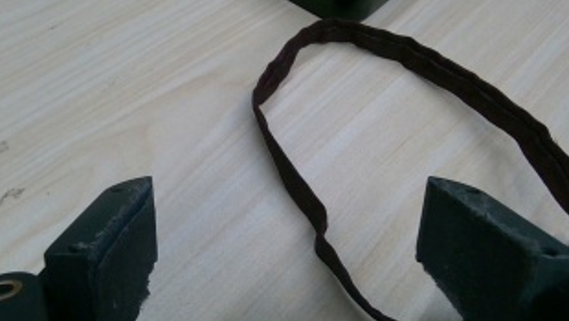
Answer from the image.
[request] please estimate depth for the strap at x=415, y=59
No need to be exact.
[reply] 21 cm
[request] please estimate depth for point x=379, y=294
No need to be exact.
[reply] 14 cm
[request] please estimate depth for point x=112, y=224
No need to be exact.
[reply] 7 cm
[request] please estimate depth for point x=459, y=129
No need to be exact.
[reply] 19 cm
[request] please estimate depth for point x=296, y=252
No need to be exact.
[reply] 15 cm
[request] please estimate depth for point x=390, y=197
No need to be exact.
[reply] 17 cm
